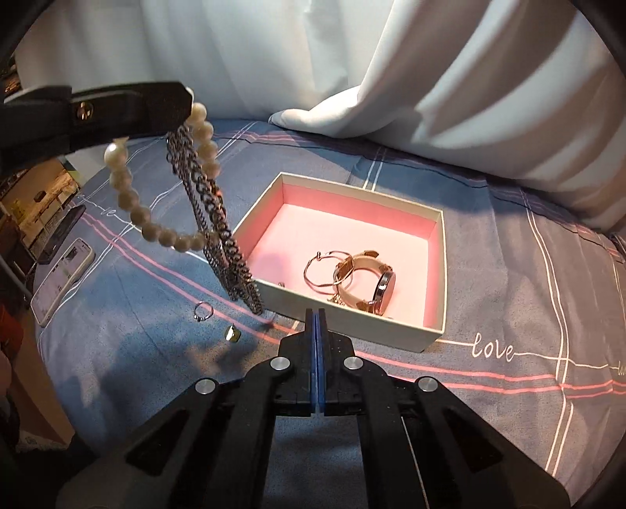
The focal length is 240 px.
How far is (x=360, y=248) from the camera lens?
26.7cm

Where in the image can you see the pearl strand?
[139,217]

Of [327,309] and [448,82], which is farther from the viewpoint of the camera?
[448,82]

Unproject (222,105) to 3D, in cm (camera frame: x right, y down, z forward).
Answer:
(-22.0, -36.0, 48.0)

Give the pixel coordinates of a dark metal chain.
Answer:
(223,233)

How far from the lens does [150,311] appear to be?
8.11 inches

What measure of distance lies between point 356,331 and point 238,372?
105 millimetres

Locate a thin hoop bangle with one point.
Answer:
[324,269]

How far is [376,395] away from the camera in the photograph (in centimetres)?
6.2

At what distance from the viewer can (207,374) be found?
0.566 feet

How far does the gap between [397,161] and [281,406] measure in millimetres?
402

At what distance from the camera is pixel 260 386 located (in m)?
0.067

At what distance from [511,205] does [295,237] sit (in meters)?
0.372

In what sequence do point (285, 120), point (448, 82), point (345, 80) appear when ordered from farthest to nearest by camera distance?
point (285, 120), point (345, 80), point (448, 82)

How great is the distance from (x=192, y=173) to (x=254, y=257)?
18.1 centimetres

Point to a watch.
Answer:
(375,283)

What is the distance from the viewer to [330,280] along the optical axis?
24.0 cm

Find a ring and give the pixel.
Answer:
(204,311)

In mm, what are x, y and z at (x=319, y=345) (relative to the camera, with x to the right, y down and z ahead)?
(3, 37, 92)

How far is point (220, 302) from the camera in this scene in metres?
0.220

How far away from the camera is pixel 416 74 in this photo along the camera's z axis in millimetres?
213
